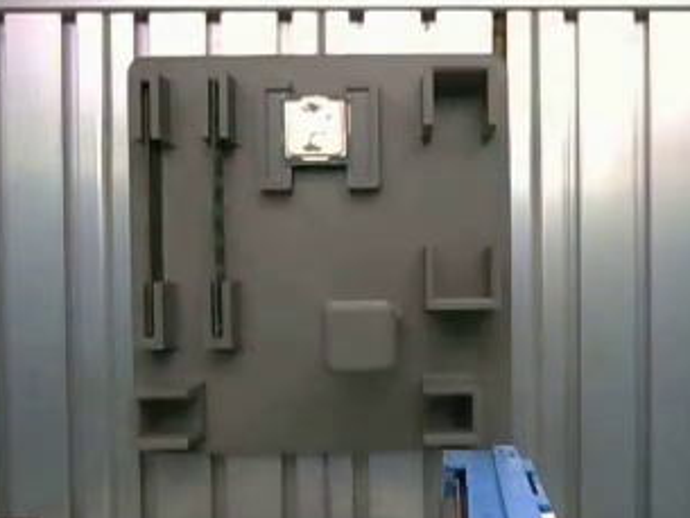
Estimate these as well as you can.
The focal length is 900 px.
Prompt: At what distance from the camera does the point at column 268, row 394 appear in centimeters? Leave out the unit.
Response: 49.3

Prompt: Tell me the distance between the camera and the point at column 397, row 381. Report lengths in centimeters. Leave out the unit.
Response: 48.9

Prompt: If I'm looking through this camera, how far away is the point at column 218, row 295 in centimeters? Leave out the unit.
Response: 47.9

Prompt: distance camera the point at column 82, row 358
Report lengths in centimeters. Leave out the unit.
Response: 51.2

